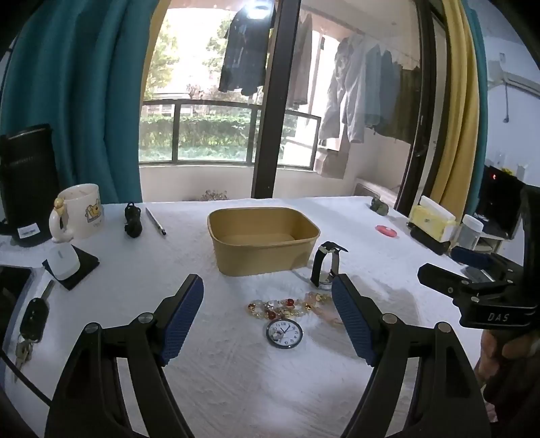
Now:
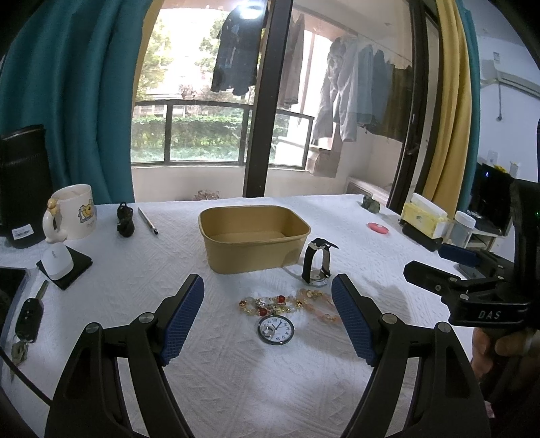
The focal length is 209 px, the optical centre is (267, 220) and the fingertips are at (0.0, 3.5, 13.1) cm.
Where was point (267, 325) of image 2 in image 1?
[276, 329]
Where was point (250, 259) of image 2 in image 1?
[259, 261]
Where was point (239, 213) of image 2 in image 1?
[248, 214]
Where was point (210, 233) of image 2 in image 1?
[218, 235]
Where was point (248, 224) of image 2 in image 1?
[257, 226]
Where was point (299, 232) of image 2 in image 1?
[309, 235]
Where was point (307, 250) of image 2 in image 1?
[317, 254]
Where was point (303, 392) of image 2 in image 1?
[311, 397]
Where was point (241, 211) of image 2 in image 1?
[250, 212]
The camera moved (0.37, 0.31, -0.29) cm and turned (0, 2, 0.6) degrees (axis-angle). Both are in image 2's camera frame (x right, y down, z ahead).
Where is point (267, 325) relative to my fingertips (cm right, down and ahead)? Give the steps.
In image 1: (276, 329)
Lens distortion: too large to triangulate
Estimated depth: about 20.7 cm
Right of the camera: about 0.1 cm
Down from the camera: about 11.5 cm
Offset = (right, down, depth) - fingertips = (0.1, 11.5, 20.7) - (0.0, 3.5, 13.1) = (0.1, 8.0, 7.6) cm
Between the fingers? no
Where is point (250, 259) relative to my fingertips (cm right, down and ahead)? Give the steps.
In image 1: (259, 261)
Lens distortion: small
Without the rotation = (259, 261) rotated by (0, -2, -0.6) degrees = (252, 261)
Shift in x = 252 - 250 = 2 px, too small to triangulate
Estimated depth: about 27.6 cm
Right of the camera = (x - centre x) * depth / focal length = (250 - 267) * 27.6 / 209 = -2.2 cm
Down from the camera = (y - centre y) * depth / focal length = (259 - 220) * 27.6 / 209 = 5.2 cm
Offset = (right, down, depth) - fingertips = (-2.2, 5.2, 27.6) - (0.0, 3.5, 13.1) = (-2.2, 1.7, 14.5) cm
Between the fingers? no
